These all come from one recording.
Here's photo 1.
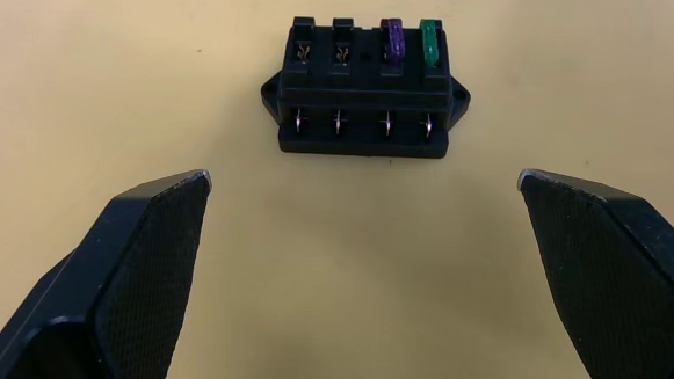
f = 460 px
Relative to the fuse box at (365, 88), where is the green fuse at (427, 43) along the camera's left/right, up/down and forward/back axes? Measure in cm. Right: 2.2 centimetres, up: 1.6 centimetres and forward: 0.1 centimetres
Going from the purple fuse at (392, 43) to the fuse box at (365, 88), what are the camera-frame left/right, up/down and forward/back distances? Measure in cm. Left: 0.9 centimetres, down: 1.6 centimetres and back: 0.0 centimetres
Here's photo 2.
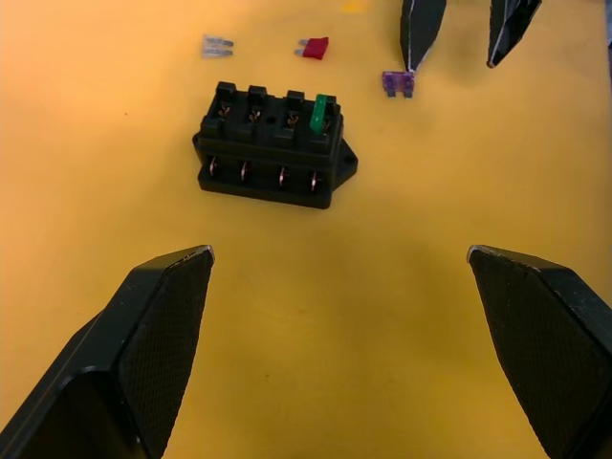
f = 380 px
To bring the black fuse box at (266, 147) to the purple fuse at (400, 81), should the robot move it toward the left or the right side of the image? Right
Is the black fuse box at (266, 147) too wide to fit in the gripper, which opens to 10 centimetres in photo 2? No
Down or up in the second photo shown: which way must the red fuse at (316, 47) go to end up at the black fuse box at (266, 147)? Down
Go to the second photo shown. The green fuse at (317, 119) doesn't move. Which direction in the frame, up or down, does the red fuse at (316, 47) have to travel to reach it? Down
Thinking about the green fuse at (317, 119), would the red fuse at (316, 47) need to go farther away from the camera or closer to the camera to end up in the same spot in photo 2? Closer
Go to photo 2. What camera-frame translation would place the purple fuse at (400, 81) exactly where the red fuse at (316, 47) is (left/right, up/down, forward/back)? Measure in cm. Left: 4.9 centimetres, up: 2.9 centimetres and forward: 1.8 centimetres
